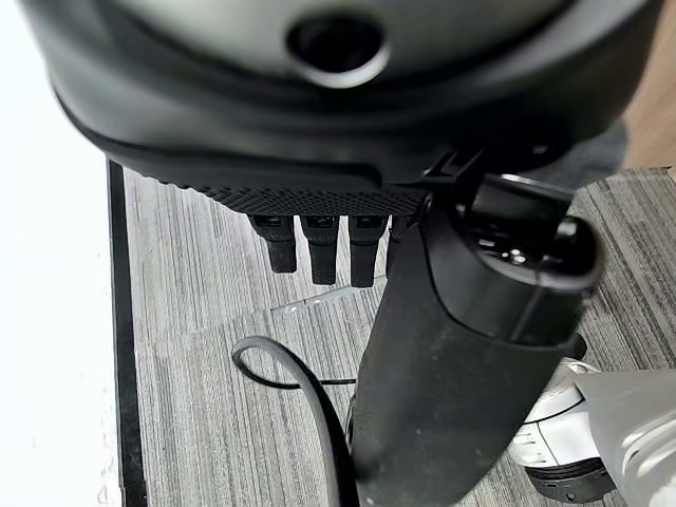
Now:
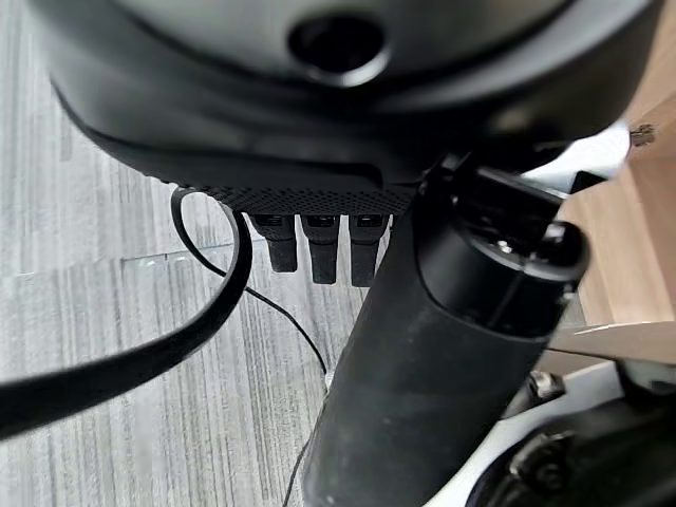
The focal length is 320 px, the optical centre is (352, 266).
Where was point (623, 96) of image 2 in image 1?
on the gripper
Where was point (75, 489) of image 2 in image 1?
out of view
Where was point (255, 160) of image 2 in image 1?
on the gripper
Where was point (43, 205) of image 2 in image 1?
[206, 273]
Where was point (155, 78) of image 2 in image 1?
on the gripper
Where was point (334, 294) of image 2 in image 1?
hidden
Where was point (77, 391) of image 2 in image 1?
on the gripper
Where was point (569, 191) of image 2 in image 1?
on the gripper
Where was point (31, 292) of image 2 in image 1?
[204, 344]
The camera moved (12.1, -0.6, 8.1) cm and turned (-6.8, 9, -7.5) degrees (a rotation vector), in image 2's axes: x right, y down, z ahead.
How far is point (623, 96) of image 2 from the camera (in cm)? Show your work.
Same point in image 1: it moves with the camera, so can't triangulate
Depth ≈ 5.0 cm
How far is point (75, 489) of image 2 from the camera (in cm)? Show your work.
Same point in image 1: out of view, so can't triangulate
Depth ≈ 51.1 cm
